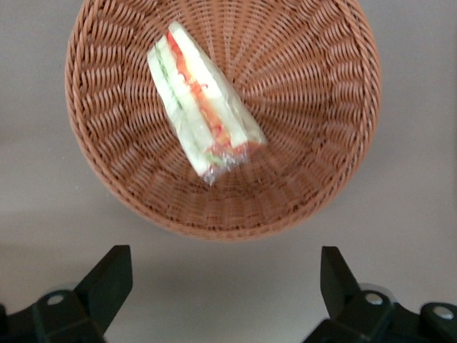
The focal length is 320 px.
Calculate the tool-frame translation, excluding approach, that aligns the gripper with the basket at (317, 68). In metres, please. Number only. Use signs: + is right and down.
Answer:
[0.079, -0.104]
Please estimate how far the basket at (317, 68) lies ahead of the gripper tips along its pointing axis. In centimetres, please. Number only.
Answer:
18.6
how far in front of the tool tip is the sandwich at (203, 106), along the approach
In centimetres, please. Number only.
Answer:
10.1
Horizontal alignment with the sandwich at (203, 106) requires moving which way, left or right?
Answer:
left
